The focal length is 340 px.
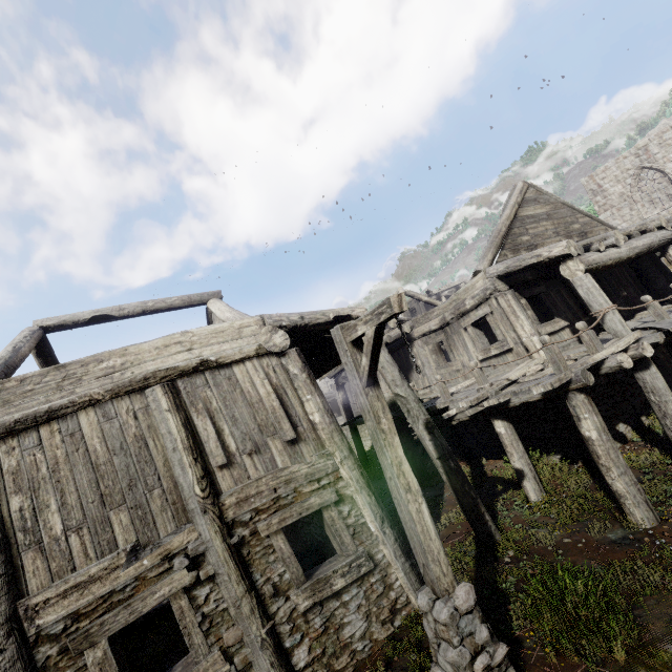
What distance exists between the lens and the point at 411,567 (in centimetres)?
595

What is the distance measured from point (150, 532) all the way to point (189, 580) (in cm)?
87

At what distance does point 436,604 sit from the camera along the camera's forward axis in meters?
4.00

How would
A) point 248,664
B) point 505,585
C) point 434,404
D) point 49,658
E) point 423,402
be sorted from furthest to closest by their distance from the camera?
1. point 423,402
2. point 434,404
3. point 505,585
4. point 248,664
5. point 49,658

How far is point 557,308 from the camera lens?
34.9 feet

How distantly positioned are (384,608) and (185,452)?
419 centimetres

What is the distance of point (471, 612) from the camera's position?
3992 millimetres

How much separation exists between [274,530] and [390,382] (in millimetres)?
3634

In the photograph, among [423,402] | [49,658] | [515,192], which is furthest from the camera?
[515,192]

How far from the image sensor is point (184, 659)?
4.70 meters

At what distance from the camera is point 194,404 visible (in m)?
5.70

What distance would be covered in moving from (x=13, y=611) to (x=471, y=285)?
11.8m

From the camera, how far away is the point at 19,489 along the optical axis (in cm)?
451

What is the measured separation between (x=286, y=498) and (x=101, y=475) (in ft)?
9.14

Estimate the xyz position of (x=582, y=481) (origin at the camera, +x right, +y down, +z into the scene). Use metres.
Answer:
(5.82, 3.44, 7.94)

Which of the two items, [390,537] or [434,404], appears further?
[434,404]

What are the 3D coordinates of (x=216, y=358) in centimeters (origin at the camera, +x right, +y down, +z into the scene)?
(-216, 41, 608)

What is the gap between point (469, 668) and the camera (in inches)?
148

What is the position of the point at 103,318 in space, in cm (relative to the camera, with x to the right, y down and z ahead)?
(-692, -52, 999)

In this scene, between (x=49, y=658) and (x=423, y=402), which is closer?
(x=49, y=658)

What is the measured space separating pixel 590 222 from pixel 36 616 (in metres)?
18.4

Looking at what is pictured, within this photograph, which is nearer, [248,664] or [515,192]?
[248,664]

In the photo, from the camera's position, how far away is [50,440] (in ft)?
15.9
